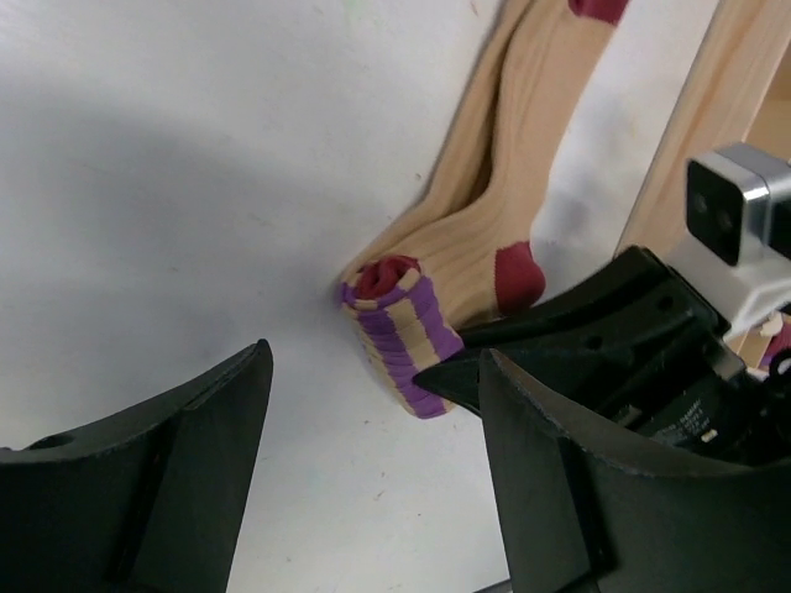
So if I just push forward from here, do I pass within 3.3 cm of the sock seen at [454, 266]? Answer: no
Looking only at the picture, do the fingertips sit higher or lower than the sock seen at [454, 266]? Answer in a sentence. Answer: The fingertips are lower in the picture.
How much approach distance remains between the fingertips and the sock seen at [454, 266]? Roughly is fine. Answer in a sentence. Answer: Moving straight along its axis, the tool tip reaches the level of the sock seen at [454, 266] after 8 cm.
